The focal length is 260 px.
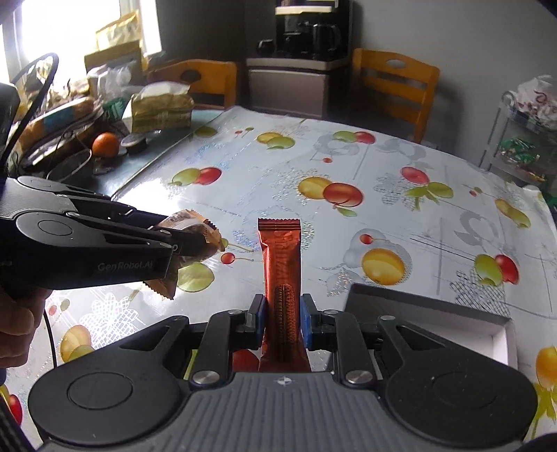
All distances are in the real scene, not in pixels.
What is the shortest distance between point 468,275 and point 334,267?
183 millimetres

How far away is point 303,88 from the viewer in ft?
3.297

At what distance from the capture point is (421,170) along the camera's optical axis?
0.431m

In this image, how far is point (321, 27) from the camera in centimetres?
91.0

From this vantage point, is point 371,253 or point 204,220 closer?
point 204,220

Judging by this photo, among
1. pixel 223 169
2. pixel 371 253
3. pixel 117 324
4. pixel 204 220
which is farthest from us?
pixel 223 169

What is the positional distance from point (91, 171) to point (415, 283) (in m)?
0.632

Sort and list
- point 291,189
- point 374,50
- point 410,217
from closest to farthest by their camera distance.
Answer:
point 410,217 < point 291,189 < point 374,50

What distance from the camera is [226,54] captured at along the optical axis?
3.830 ft

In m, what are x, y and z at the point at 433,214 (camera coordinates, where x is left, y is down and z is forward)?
(-0.229, -0.037, 0.350)

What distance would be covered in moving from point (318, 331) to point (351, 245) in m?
0.235

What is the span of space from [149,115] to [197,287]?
18.20 inches

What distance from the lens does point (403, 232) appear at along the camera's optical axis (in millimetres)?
327

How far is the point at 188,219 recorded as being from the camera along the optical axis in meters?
0.199

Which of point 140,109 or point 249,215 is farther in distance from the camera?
point 140,109

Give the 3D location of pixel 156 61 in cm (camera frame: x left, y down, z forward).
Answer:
(53.3, -74.1, 80.0)

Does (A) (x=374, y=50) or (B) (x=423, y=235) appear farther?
(A) (x=374, y=50)

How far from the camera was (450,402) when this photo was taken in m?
0.039

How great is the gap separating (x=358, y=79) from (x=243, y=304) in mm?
1261

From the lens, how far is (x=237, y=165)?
448 mm

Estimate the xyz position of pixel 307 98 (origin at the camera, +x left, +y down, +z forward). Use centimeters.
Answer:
(-10.3, -62.2, 103.7)

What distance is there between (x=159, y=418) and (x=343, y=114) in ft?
4.680

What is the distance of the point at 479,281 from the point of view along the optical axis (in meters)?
0.264
